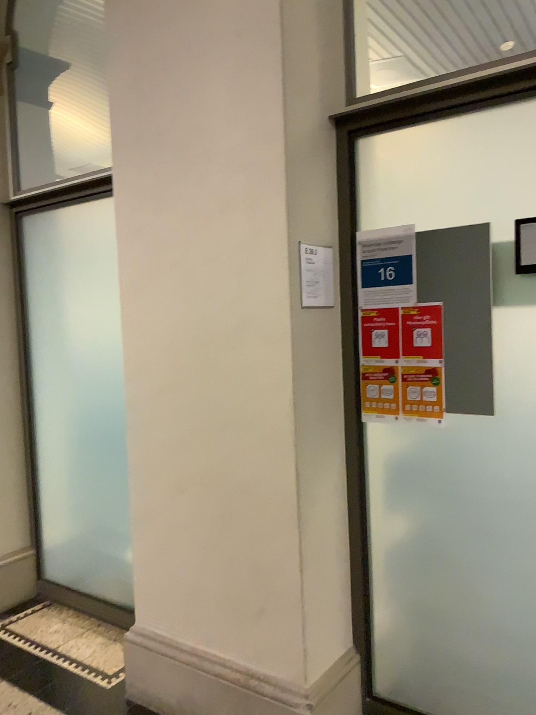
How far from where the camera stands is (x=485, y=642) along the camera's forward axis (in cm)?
193

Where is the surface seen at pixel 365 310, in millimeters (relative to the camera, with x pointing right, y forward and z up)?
(350, 2105, 140)

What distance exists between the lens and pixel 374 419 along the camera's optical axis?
6.94ft

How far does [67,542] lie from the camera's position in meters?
3.29

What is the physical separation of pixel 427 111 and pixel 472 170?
0.24 m

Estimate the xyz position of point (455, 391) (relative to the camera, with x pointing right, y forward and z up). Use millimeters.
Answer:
(612, 1933, -134)

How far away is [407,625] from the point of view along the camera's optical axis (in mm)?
2094

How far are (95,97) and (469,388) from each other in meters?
2.75

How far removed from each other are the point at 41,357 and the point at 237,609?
1892 millimetres

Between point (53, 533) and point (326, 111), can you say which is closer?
point (326, 111)

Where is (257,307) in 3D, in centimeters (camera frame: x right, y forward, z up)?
(-3, 197, 14)

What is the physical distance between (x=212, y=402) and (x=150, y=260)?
59cm

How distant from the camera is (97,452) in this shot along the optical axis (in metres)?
3.05

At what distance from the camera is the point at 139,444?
7.67ft

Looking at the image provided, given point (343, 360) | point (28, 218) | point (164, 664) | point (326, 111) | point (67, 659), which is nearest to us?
point (326, 111)

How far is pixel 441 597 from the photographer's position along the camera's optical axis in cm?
202

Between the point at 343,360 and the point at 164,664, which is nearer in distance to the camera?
the point at 343,360

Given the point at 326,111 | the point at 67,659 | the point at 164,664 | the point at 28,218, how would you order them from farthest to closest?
the point at 28,218 > the point at 67,659 > the point at 164,664 > the point at 326,111

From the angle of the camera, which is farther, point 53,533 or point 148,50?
point 53,533

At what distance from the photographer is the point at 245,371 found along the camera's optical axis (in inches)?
79.2

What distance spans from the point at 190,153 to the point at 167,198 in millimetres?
181

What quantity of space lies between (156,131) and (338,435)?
1.28 m

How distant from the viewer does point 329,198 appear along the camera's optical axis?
1.99 m
